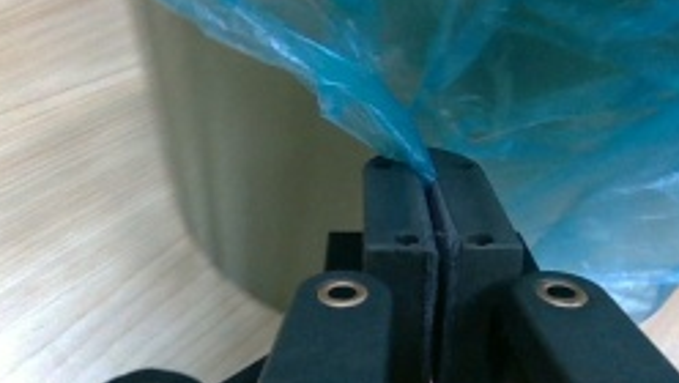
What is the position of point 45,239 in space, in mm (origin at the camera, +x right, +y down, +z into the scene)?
(-107, 17, 220)

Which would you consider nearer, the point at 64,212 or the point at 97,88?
the point at 64,212

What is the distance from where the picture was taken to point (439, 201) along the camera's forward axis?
0.092 metres

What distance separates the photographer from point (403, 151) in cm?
10.0

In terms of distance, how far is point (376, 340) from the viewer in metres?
0.065

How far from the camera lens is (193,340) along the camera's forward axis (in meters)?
0.208

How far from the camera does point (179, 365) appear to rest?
0.203m

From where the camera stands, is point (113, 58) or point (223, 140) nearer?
point (223, 140)

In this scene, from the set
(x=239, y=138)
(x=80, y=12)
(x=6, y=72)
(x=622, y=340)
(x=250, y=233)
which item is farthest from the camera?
(x=80, y=12)

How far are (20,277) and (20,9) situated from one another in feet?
0.468

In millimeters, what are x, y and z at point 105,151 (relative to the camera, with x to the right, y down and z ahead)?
(-96, -16, 246)

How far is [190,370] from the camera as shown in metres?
0.202

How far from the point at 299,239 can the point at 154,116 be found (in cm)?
11.6

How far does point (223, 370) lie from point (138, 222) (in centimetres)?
6.7

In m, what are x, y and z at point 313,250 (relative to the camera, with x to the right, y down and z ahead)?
(-0.008, 0.018, 0.180)

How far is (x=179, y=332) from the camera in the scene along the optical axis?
0.687 feet

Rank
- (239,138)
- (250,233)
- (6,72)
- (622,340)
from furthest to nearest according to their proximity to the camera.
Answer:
(6,72)
(250,233)
(239,138)
(622,340)

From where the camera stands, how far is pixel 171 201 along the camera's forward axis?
0.783 ft

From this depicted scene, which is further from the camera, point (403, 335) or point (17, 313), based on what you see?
point (17, 313)

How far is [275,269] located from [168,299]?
4.5 centimetres

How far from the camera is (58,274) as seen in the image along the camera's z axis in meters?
0.213

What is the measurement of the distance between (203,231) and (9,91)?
0.374ft
